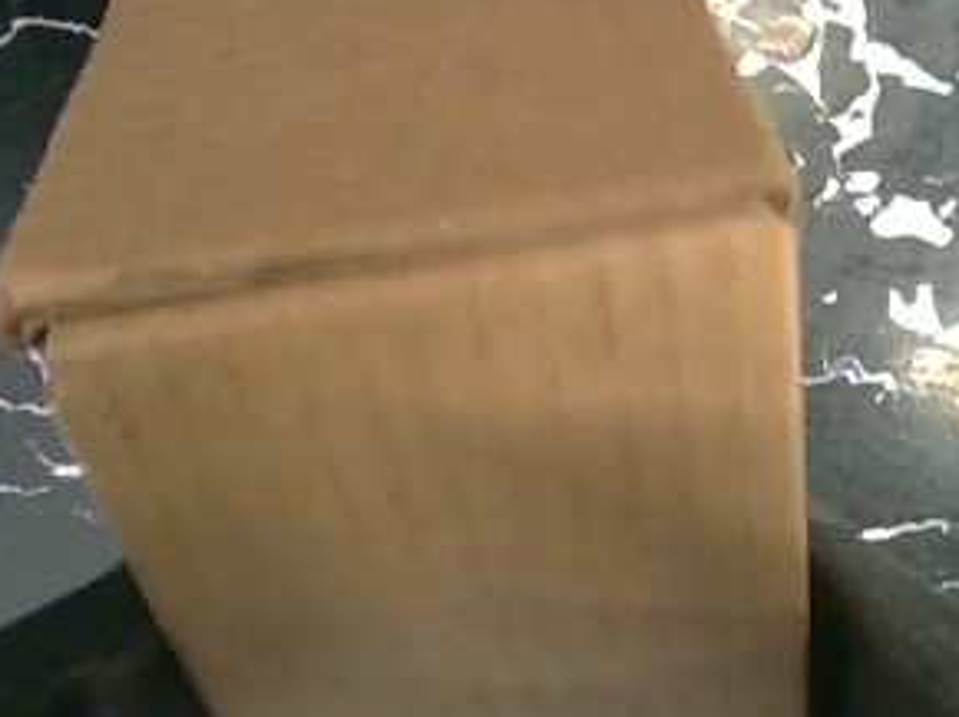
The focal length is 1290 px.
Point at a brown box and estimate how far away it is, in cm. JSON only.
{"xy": [401, 252], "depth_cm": 7.9}
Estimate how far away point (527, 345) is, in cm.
8.2
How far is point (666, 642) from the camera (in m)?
0.100
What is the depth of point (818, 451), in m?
0.231
